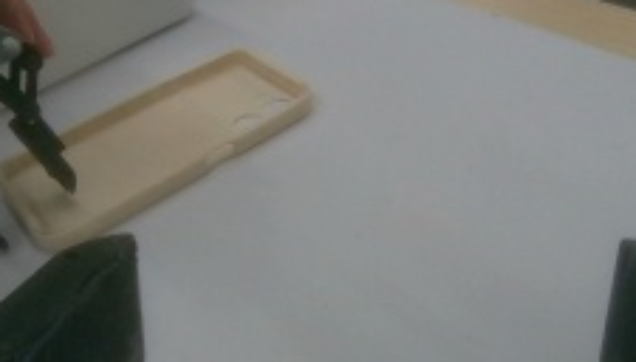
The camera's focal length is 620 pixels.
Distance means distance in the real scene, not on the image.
> Q: distance between point (501, 9) and point (83, 38)? Reply in plain English.
Roughly 30.1 cm in a straight line.
> Between point (176, 86) and point (173, 182), which is further from where the shot was taken? Reply in plain English.
I'd go with point (176, 86).
> From where this photo was taken, how far away is point (83, 38)? Reply in plain English.
Estimated at 40.2 cm.
> Where along the depth axis is point (634, 134), counting from the camera? Reply in plain English.
It's roughly 32.1 cm from the lens.
